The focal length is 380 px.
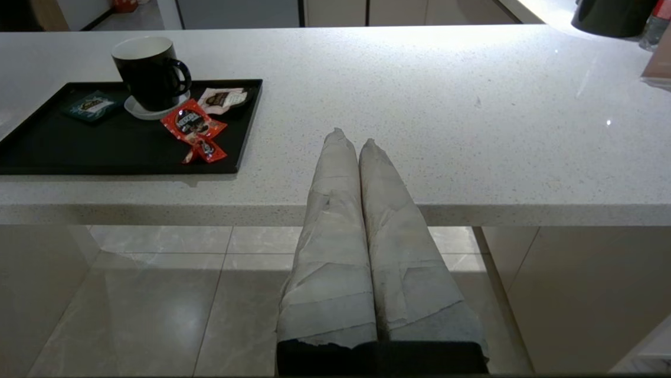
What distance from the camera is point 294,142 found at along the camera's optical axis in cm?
54.6

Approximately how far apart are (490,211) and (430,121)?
183 millimetres

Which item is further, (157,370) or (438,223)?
(157,370)

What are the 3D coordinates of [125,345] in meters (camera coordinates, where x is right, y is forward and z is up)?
(-0.674, 1.202, -0.501)

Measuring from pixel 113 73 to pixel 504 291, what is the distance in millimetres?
1338

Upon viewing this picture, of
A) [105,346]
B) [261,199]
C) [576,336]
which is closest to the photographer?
[261,199]

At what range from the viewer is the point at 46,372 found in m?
1.12

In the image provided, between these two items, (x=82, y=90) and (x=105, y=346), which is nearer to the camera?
(x=82, y=90)

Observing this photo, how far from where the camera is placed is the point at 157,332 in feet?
4.04

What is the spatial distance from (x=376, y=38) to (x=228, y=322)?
990mm

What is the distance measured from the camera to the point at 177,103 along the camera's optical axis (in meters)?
0.61

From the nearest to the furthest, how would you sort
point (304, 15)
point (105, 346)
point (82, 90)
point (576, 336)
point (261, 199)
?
point (261, 199) → point (82, 90) → point (576, 336) → point (105, 346) → point (304, 15)

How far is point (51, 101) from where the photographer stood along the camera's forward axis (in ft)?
2.02

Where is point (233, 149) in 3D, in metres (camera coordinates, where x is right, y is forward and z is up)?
(-0.143, 0.530, 0.056)

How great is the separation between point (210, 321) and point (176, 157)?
913mm

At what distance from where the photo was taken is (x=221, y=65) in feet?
2.44

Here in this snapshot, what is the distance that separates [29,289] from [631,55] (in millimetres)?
1669

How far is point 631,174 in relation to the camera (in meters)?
0.50

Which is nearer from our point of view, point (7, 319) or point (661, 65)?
point (661, 65)

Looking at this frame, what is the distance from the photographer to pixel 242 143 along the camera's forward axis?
51.9 centimetres

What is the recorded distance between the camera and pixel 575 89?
66.4 cm

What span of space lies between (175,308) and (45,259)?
43.5 cm

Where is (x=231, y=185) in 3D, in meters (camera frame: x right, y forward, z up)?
(-0.131, 0.475, 0.004)
